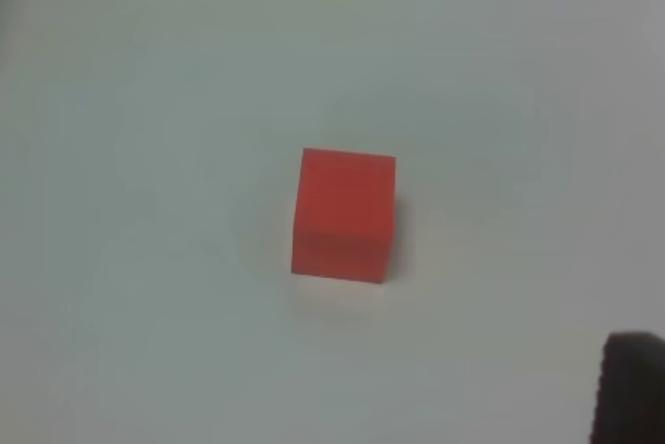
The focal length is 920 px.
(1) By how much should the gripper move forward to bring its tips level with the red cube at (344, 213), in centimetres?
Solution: Approximately 23.5 cm.
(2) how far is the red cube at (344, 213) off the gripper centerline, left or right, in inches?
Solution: 2.1 in to the right to line up with the red cube at (344, 213).
